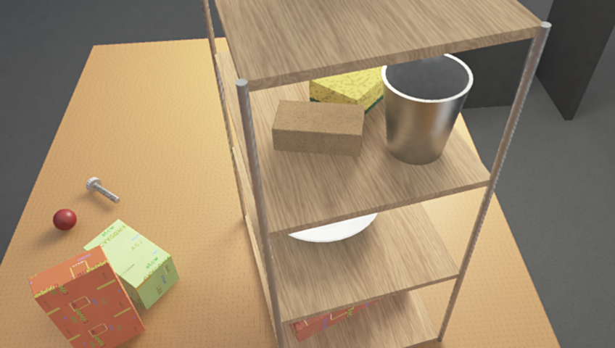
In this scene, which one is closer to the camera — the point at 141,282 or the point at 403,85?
the point at 403,85

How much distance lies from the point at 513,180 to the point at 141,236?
5.384ft

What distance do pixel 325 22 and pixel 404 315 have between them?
528mm

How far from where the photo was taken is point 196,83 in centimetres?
123.9

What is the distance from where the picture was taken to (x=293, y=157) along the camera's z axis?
1.782 ft

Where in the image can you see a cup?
(421, 119)

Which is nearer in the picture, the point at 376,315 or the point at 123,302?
the point at 123,302

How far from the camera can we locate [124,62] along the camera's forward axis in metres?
1.313

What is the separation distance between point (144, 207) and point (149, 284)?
0.703ft

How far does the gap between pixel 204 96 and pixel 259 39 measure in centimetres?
84.6

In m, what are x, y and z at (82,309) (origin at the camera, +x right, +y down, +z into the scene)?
(-0.302, 0.181, 0.684)

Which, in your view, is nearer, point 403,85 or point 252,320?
point 403,85

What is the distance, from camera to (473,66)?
2202mm

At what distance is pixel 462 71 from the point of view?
49.4 cm

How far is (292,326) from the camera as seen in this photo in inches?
29.75

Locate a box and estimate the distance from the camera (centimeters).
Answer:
(137, 263), 79.9 centimeters

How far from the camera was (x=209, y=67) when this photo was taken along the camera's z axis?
4.223 ft

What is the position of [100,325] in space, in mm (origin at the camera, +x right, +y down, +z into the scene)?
(-294, 215, 724)

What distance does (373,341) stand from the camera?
757 mm
